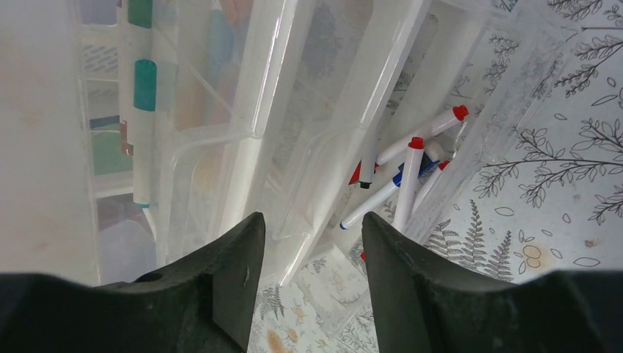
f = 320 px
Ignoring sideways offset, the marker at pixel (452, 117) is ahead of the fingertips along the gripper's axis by 68 millimetres.
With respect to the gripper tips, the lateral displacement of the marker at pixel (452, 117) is 83 millimetres right.
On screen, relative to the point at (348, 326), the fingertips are higher.
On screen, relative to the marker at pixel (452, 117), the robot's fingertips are lower.
